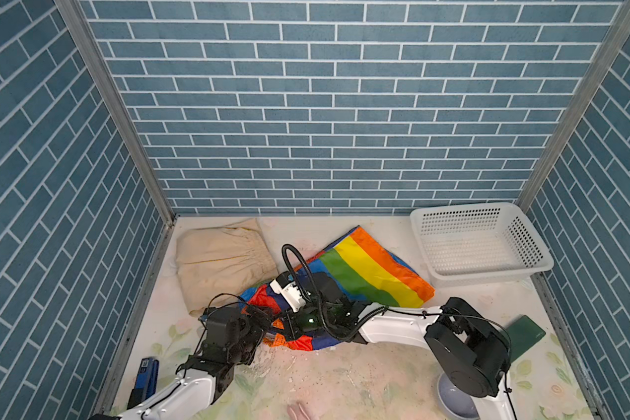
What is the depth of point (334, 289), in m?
0.740
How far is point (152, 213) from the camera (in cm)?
119.5
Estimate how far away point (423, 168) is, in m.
1.138
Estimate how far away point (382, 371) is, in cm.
90.1
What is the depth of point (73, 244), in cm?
81.0
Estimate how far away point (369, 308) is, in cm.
71.0
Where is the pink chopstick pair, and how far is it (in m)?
(308, 419), 0.798 m
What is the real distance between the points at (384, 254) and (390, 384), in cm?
39.3
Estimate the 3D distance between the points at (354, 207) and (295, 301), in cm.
52.3
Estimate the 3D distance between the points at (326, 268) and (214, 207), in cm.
47.4
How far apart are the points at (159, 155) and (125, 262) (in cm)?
33.2
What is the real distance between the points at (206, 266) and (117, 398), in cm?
38.3
